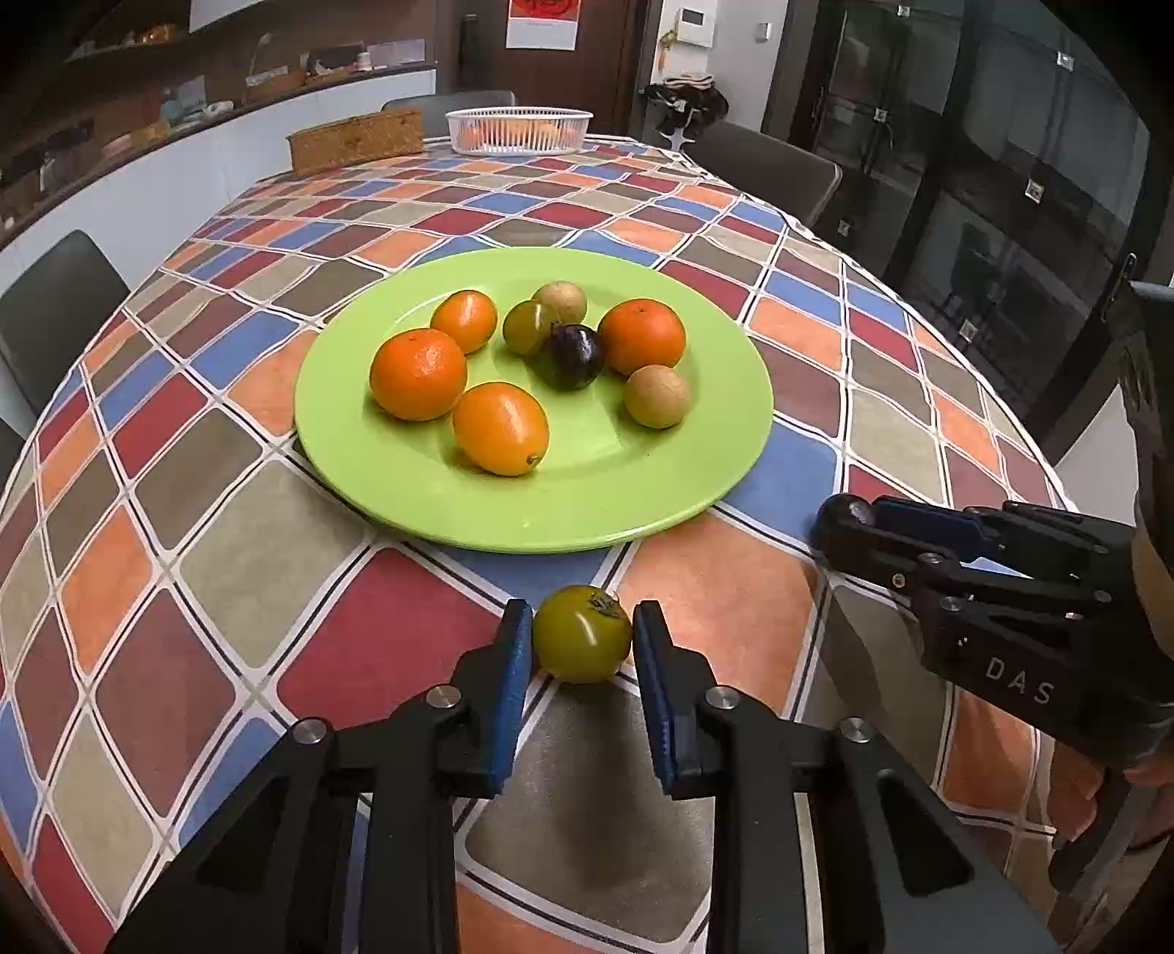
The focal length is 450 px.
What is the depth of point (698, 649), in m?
0.135
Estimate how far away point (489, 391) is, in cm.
15.0
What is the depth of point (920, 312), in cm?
100.9
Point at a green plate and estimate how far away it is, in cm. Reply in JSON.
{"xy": [441, 500], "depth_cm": 14.0}
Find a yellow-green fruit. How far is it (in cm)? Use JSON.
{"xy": [582, 643], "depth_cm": 11.0}
